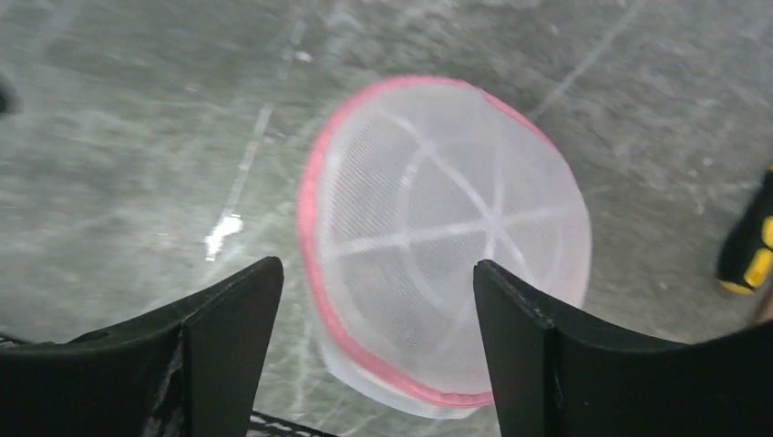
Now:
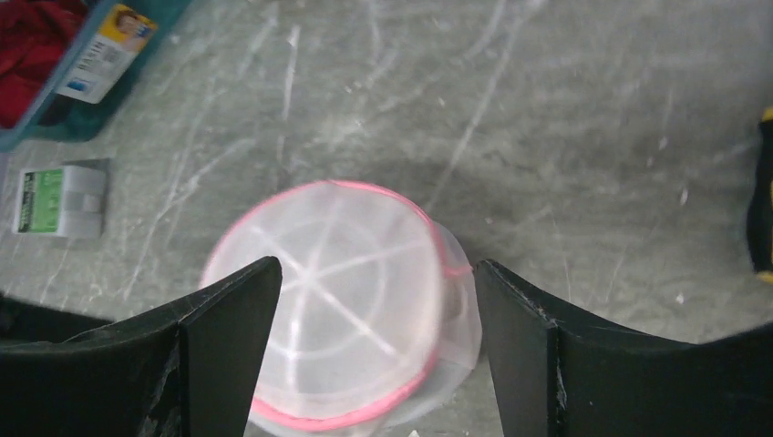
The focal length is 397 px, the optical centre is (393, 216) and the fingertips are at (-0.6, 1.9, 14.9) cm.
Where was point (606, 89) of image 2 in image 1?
[693, 93]
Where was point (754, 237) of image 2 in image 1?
[729, 253]
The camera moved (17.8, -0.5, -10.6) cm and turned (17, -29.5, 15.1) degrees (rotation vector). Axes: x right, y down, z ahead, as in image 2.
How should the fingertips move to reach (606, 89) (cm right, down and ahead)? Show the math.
Same point in image 1: (693, 93)
Lens distortion: small
Corrected for the turn = (693, 93) rotated by (-17, 29.5, -15.1) degrees = (1117, 7)
Shift in x = 1117 − 606 = 511 px
Pixels from centre = 1117 − 393 = 724 px
Depth = (focal length × move right − pixels from centre × move ahead) ÷ shift = (397 × 17.8 − 724 × (-10.6)) ÷ 511 = (7066.6 − (-7674.4)) ÷ 511 = 14741 ÷ 511 = 28.8 cm
Right of the camera ≈ 15.6 cm
Down from the camera ≈ -9.3 cm
From the fingertips = (right, down, depth) − fingertips = (15.6, -9.3, 28.8) − (-0.6, 1.9, 14.9) = (16.2, -11.2, 13.9) cm
Would the fingertips close on that exact spot? no
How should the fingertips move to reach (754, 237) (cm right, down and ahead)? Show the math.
Same point in image 1: (729, 253)
Lens distortion: small
Corrected for the turn = (729, 253) rotated by (-17, 29.5, -15.1) degrees = (1557, 241)
Shift in x = 1557 − 754 = 803 px
Pixels from centre = 1557 − 393 = 1164 px
Depth = (focal length × move right − pixels from centre × move ahead) ÷ shift = (397 × 17.8 − 1164 × (-10.6)) ÷ 803 = (7066.6 − (-12338.4)) ÷ 803 = 19405 ÷ 803 = 24.2 cm
Right of the camera ≈ 22.3 cm
Down from the camera ≈ 1.3 cm
From the fingertips = (right, down, depth) − fingertips = (22.3, 1.3, 24.2) − (-0.6, 1.9, 14.9) = (22.9, -0.6, 9.3) cm
Would the fingertips close on that exact spot? no
